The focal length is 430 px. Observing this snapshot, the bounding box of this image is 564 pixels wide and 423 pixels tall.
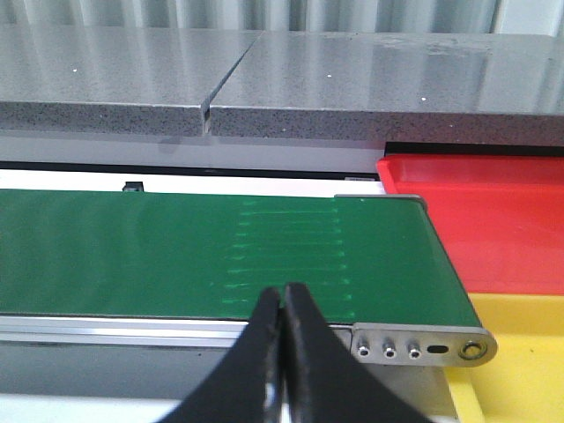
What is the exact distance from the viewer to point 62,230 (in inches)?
13.09

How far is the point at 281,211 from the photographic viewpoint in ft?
1.170

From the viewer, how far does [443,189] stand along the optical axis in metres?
0.534

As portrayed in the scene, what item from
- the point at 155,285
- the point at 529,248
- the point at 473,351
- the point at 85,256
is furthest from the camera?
the point at 529,248

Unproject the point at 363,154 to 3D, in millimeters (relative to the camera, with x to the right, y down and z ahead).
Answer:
(106, -59, 547)

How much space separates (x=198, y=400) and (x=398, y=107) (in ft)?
1.632

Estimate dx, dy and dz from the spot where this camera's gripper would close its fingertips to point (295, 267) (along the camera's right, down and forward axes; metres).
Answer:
(0.008, 0.013, 0.178)

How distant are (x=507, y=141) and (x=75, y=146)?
53.2 centimetres

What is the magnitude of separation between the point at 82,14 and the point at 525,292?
3.783 feet

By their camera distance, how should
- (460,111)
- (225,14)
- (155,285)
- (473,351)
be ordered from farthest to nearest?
(225,14) → (460,111) → (155,285) → (473,351)

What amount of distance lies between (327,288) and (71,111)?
409mm

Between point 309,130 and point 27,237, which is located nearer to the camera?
point 27,237

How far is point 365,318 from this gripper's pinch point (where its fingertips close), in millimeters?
148

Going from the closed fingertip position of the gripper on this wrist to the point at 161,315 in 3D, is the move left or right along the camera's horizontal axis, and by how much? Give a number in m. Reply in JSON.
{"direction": "left", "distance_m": 0.072}

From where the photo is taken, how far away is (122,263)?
29.8cm

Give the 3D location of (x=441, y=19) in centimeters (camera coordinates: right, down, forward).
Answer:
(38.5, -43.3, 104.4)

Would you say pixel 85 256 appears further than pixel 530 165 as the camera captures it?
No

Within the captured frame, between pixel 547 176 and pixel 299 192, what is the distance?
0.303 meters

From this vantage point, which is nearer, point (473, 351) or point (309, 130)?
point (473, 351)

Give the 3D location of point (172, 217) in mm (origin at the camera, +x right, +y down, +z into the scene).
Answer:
(-86, 13, 349)

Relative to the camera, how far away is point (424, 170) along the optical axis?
1.770 ft

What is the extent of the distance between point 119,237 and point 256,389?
28.1 cm

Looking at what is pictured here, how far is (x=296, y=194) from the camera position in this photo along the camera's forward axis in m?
0.526

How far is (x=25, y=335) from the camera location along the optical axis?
26.0 centimetres

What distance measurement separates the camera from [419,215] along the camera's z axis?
353 mm

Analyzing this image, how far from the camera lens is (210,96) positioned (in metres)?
0.552

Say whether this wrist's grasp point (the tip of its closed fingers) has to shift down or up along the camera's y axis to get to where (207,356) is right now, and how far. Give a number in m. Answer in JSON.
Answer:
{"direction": "down", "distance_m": 0.063}
